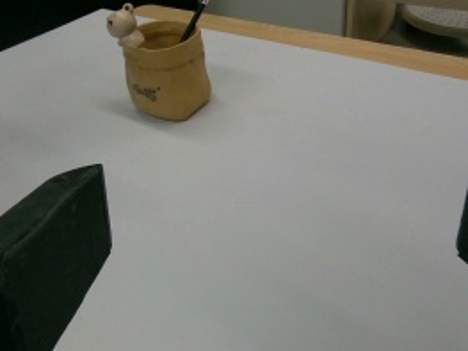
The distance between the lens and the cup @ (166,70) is 35.1 centimeters.
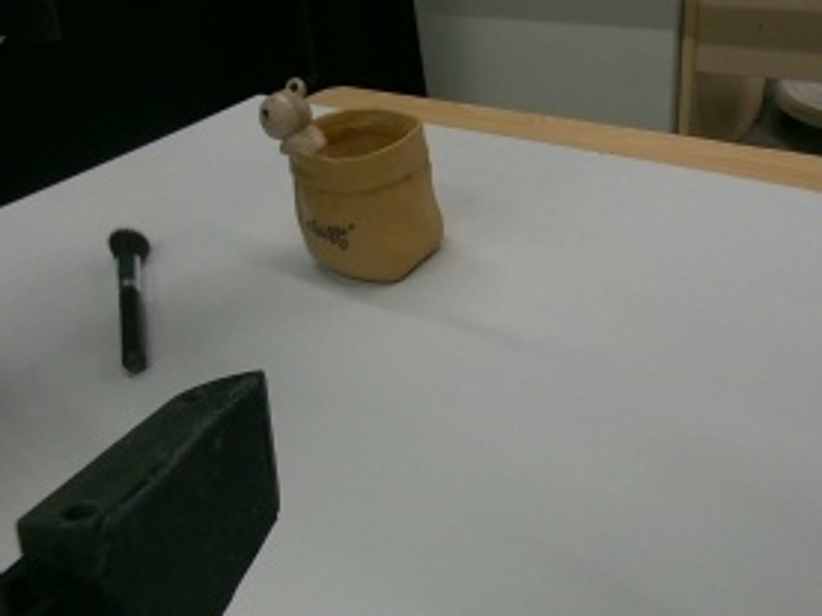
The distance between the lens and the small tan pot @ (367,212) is 34.3 centimeters.
